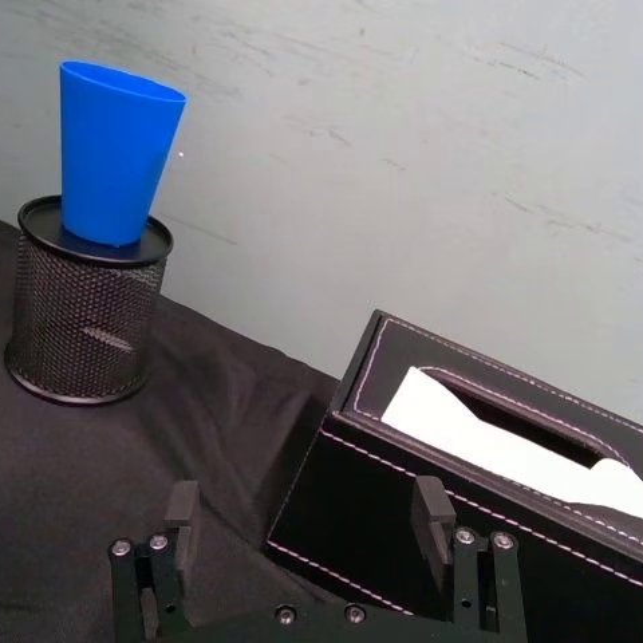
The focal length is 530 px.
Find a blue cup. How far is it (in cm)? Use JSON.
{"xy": [118, 114], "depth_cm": 24.6}
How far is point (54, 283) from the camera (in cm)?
27.1
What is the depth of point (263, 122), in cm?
66.1
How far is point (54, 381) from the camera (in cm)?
30.2
